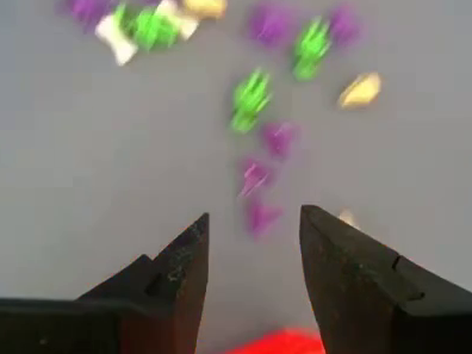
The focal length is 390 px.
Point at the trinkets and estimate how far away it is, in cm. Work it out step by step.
Position in the image: (249, 99)
Endpoints: (233, 128), (264, 73)
Span in the image = sqrt((264 - 233)**2 + (128 - 73)**2) = 63 px
Physical span ~ 3.8 cm
Distance from the camera = focal length * physical span / span in the image = 390 * 3.8 / 63 = 23.5 cm
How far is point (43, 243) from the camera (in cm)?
19.7
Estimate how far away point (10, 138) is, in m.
0.197
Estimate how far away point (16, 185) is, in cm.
19.6
